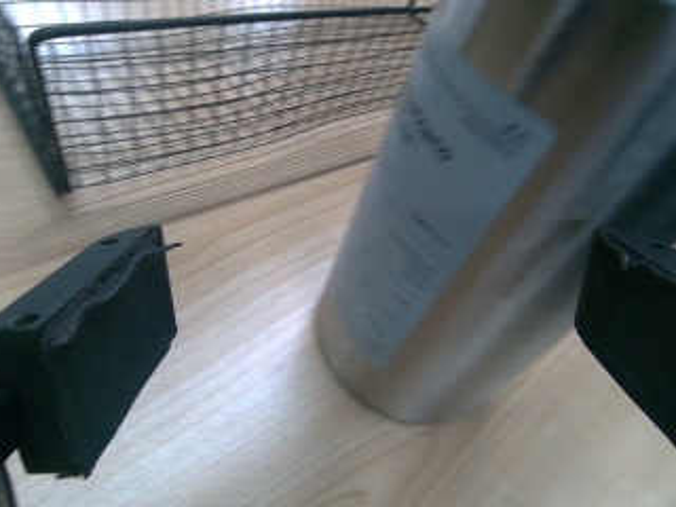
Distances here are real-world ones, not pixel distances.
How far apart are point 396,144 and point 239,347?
11.0 centimetres

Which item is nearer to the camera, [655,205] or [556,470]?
[655,205]

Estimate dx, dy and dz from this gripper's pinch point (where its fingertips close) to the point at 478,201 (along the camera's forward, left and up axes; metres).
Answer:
(0.002, -0.027, 0.008)

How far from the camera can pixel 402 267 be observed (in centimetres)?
13.6

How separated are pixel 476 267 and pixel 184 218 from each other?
0.513 feet

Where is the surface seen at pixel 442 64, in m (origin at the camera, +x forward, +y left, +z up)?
(0.106, -0.024, 0.044)

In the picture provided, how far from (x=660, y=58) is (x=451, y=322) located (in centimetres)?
8.4

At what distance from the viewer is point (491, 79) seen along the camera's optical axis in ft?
0.312

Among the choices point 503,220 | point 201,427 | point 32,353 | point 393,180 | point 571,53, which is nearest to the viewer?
point 32,353

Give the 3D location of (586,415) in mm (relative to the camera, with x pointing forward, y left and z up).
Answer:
(208, -115, -75)

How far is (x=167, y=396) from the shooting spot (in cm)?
17.2

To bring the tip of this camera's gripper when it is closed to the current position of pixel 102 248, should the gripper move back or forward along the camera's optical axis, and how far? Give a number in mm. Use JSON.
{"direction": "back", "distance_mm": 23}

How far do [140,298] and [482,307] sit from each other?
3.53 inches

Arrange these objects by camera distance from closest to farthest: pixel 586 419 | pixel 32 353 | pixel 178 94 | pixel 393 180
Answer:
pixel 32 353
pixel 393 180
pixel 586 419
pixel 178 94

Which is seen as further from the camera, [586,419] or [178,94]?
[178,94]

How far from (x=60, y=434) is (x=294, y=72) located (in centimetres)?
31.2

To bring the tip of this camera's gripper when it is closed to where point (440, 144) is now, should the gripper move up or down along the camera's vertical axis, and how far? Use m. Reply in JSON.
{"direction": "up", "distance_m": 0.022}

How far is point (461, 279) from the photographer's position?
12.6 centimetres

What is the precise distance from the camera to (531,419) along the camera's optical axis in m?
0.200

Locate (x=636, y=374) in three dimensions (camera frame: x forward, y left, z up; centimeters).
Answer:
(8.1, -5.4, -2.2)

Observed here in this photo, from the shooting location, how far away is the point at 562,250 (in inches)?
4.34

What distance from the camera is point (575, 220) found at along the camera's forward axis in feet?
0.339

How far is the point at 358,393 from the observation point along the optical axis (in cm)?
18.6

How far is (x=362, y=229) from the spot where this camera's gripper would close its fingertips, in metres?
0.045

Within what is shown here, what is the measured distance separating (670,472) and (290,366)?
17.5 centimetres

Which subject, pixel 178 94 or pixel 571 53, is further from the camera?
pixel 178 94

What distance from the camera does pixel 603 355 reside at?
3.53 inches
